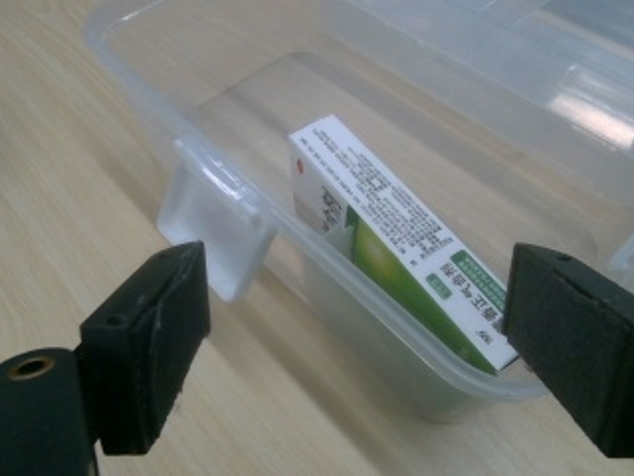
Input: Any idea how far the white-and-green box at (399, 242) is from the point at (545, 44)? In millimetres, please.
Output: 319mm.
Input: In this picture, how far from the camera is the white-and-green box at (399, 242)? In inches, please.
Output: 6.9in.
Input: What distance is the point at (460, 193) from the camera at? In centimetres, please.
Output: 30.5cm.
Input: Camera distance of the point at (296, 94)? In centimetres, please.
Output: 36.2cm.
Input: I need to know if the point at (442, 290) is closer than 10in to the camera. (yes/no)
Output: Yes.
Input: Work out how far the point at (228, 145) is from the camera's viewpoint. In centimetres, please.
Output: 33.6cm.
